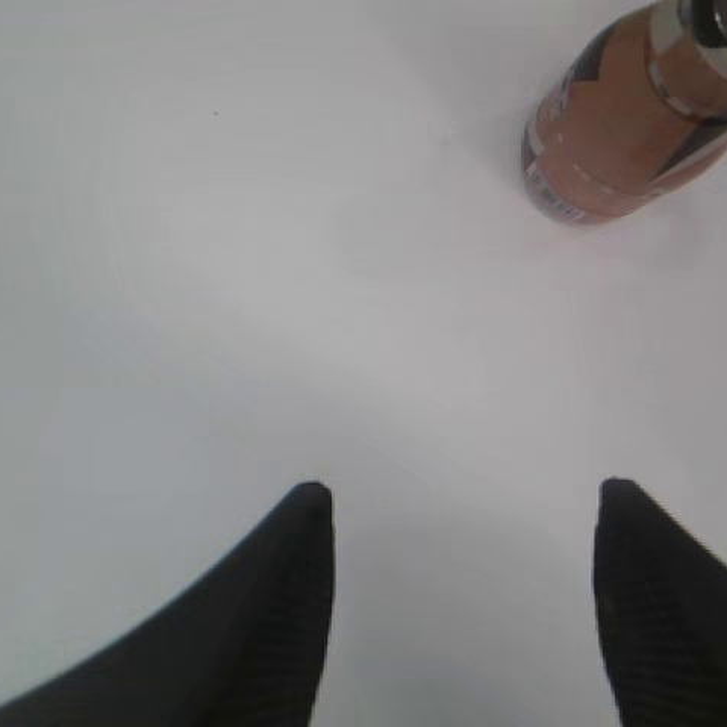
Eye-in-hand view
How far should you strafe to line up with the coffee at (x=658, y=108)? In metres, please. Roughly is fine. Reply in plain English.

To line the gripper up with the coffee at (x=658, y=108), it needs to move 0.05 metres to the right.

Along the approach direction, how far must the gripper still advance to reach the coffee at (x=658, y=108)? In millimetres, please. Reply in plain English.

The axial distance from the jaws to the coffee at (x=658, y=108) is 117 millimetres.

